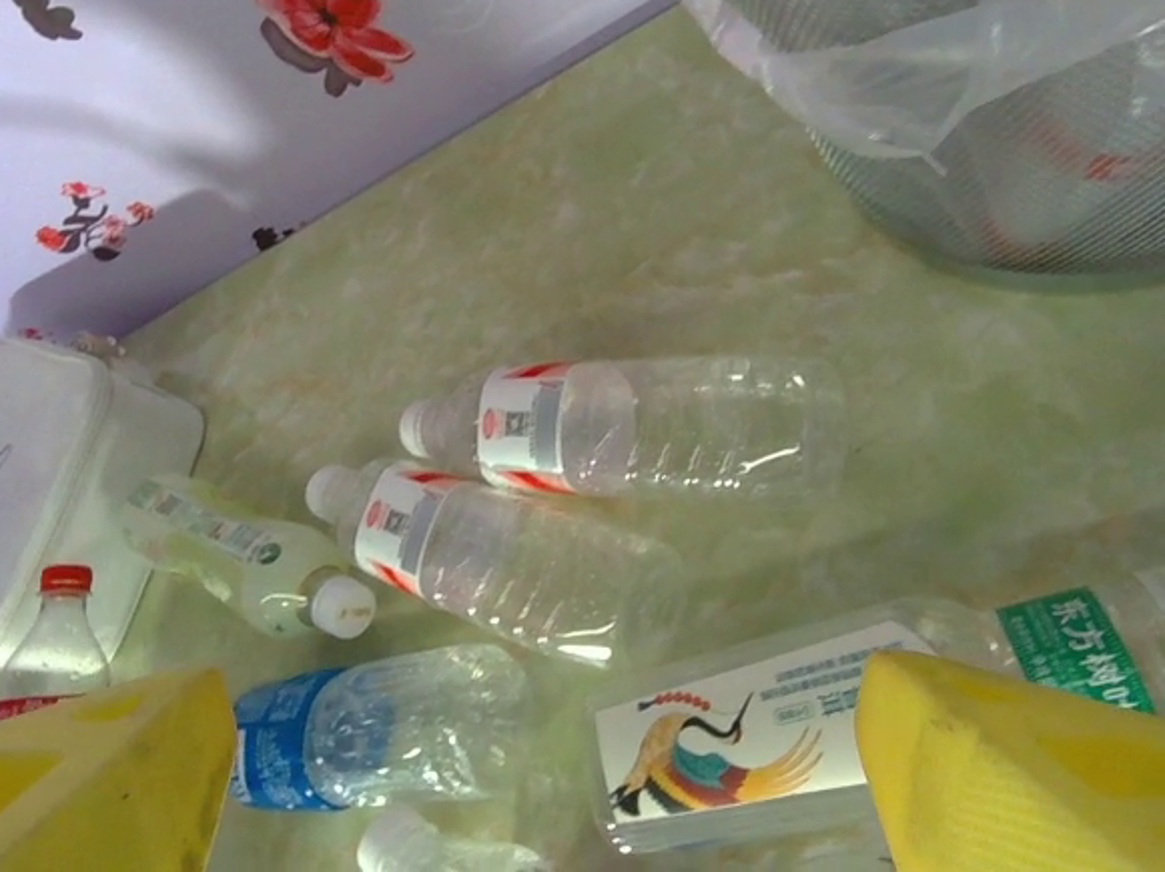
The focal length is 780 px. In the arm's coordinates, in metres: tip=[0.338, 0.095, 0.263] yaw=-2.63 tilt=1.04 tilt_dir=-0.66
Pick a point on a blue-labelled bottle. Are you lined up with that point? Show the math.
Blue-labelled bottle: pixel (373, 722)
Spot straight below the gripper: (943, 757)
Error right in the image: about -0.227 m
Error up in the image: about 0.023 m
Image right, in the arm's axes = (cos(yaw), sin(yaw)) = (cos(-2.63), sin(-2.63)) = (-0.872, -0.490)
Image up, in the arm's axes = (-sin(yaw), cos(yaw)) = (0.490, -0.872)
Move = error right * image right + error up * image up = -0.227 * (-0.872, -0.490) + 0.023 * (0.490, -0.872) = (0.209, 0.091) m
Goal = tip + move = (0.338, 0.095) + (0.209, 0.091) = (0.547, 0.186) m
Length of the move = sqrt(0.209^2 + 0.091^2) = 0.228 m
Lined up (within 0.02 m)? 0.228 >= 0.02, so no
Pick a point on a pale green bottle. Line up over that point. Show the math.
Pale green bottle: pixel (243, 552)
Spot straight below the gripper: (943, 757)
Error right in the image: about -0.321 m
Error up in the image: about 0.116 m
Image right, in the arm's axes = (cos(yaw), sin(yaw)) = (cos(-2.63), sin(-2.63)) = (-0.872, -0.490)
Image up, in the arm's axes = (-sin(yaw), cos(yaw)) = (0.490, -0.872)
Move = error right * image right + error up * image up = -0.321 * (-0.872, -0.490) + 0.116 * (0.490, -0.872) = (0.337, 0.056) m
Goal = tip + move = (0.338, 0.095) + (0.337, 0.056) = (0.675, 0.151) m
Length of the move = sqrt(0.337^2 + 0.056^2) = 0.342 m
Lined up before the move (within 0.02 m)? 0.342 >= 0.02, so no
